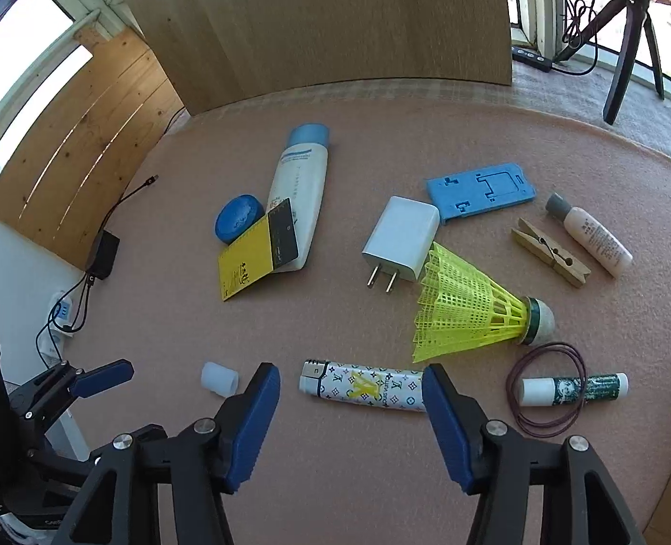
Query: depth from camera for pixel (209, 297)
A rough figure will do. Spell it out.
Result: Twenty-five centimetres
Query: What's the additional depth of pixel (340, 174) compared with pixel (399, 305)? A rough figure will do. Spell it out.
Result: Seven centimetres
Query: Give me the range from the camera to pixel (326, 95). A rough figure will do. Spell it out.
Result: Thirty-two centimetres
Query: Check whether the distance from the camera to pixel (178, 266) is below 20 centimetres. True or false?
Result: False
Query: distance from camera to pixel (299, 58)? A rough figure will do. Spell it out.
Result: Thirty-two centimetres
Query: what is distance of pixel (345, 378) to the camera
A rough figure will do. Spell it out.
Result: Seventeen centimetres
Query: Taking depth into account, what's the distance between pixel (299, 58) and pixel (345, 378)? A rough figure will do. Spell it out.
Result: Thirty-eight centimetres
